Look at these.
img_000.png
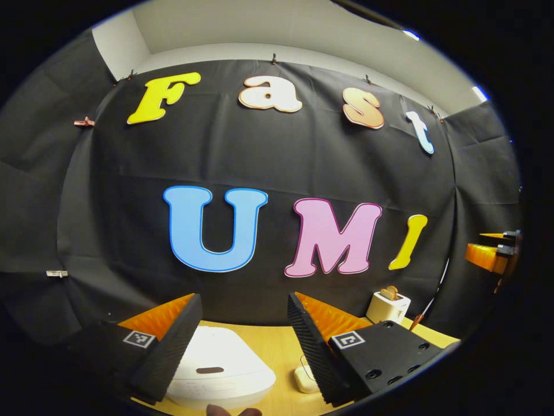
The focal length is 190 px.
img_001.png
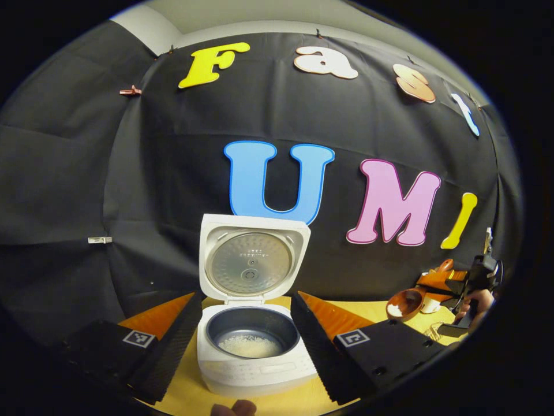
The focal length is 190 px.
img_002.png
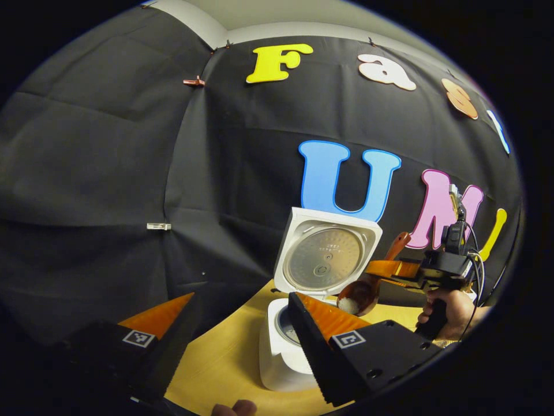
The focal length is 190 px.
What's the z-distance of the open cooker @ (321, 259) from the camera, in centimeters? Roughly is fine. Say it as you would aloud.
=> Forty-three centimetres.
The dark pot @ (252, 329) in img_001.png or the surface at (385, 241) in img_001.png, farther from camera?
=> The surface at (385, 241) in img_001.png.
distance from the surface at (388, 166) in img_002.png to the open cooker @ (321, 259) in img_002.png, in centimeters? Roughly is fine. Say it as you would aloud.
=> Forty centimetres.
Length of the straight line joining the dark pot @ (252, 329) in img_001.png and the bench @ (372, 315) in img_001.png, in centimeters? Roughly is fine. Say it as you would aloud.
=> Fifty-one centimetres.
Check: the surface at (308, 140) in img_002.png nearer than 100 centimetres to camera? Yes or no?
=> Yes.
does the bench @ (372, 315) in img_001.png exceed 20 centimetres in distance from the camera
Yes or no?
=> Yes.
